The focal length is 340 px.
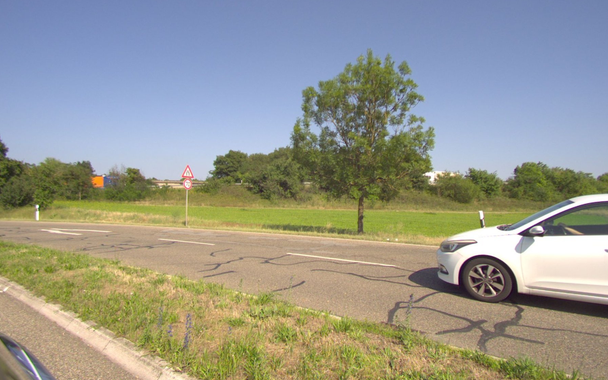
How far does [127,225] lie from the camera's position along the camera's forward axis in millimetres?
19854

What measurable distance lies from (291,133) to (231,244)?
5750 mm

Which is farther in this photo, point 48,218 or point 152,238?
point 48,218

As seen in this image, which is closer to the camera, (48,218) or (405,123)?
(405,123)

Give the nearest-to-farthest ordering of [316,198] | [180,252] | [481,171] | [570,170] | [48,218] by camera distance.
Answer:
[180,252], [48,218], [316,198], [481,171], [570,170]

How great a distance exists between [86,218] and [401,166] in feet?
79.6

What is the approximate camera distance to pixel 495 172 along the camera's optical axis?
222 ft

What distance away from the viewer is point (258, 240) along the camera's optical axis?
1194 cm

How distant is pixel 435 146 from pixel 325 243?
5.98 m

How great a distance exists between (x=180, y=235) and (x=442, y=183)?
191 feet

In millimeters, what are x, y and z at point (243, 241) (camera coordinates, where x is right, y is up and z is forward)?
(-2061, -1706, 11460)

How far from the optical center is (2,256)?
7.59 metres

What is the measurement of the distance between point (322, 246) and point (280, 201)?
4836 cm

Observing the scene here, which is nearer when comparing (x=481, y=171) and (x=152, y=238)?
(x=152, y=238)

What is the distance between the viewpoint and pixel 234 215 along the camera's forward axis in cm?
3306

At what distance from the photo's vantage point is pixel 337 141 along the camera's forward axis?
15.1m

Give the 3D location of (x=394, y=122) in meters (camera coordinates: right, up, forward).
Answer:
(3.76, 2.74, 14.19)

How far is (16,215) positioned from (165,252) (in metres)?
33.2

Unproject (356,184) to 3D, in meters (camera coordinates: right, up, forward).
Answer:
(2.25, 0.21, 14.69)

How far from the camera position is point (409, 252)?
351 inches

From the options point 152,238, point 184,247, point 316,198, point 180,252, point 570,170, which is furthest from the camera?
point 570,170

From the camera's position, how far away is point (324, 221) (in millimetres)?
28194

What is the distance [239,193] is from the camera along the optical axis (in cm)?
6211
